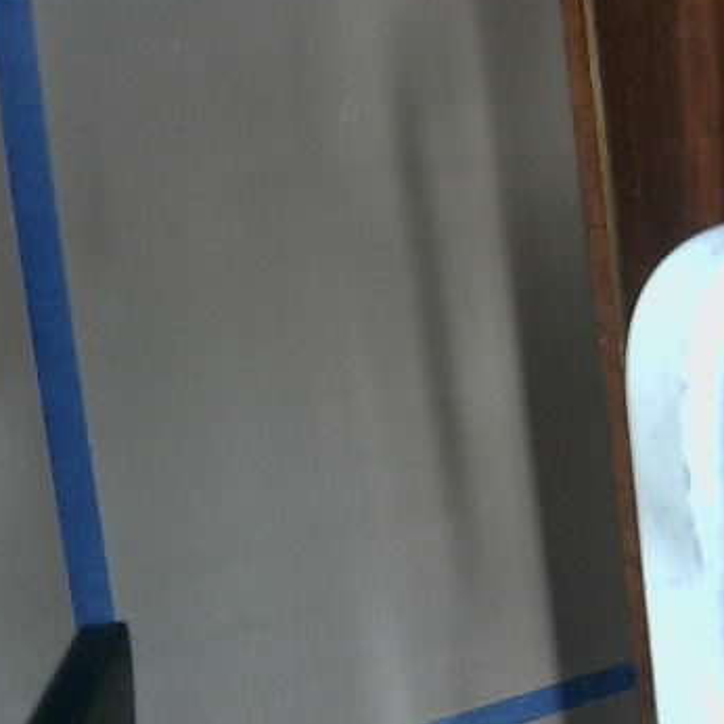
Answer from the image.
Hey, is the whitish handle within 10 centimetres of your fingertips right now?
a: No
b: Yes
b
